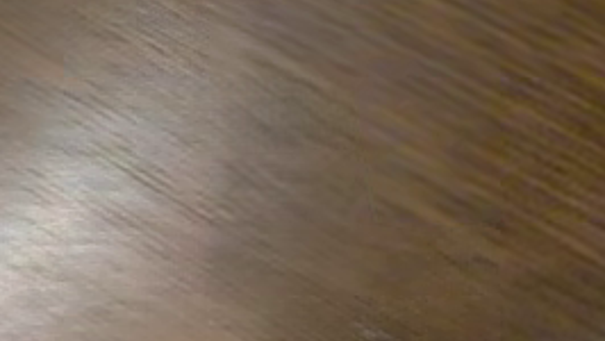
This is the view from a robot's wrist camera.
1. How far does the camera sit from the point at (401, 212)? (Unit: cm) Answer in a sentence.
The estimated depth of the point at (401, 212) from the camera is 9.1 cm.
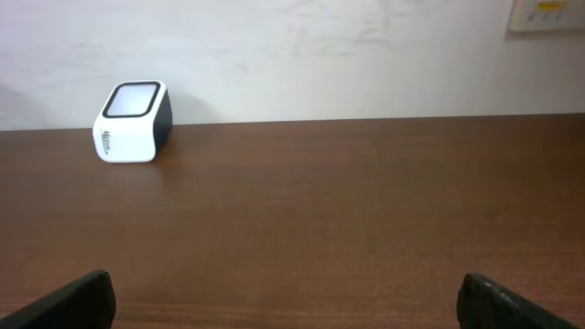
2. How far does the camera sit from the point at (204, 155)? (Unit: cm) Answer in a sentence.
The estimated depth of the point at (204, 155) from the camera is 53.2 cm.
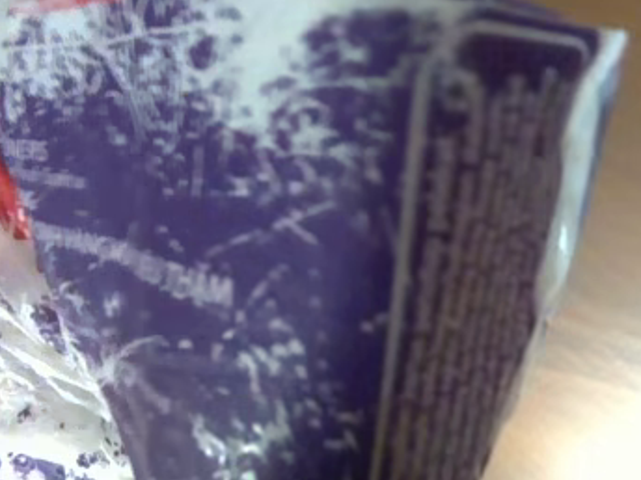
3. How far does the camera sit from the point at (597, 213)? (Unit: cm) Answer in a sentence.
The estimated depth of the point at (597, 213) from the camera is 19.1 cm.
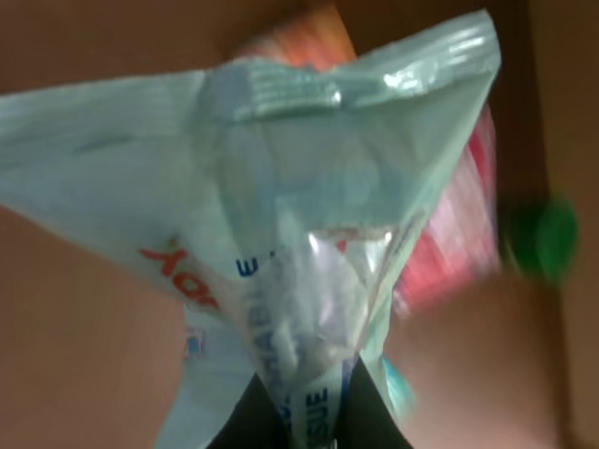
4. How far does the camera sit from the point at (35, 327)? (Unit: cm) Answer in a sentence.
The estimated depth of the point at (35, 327) from the camera is 21.5 cm.
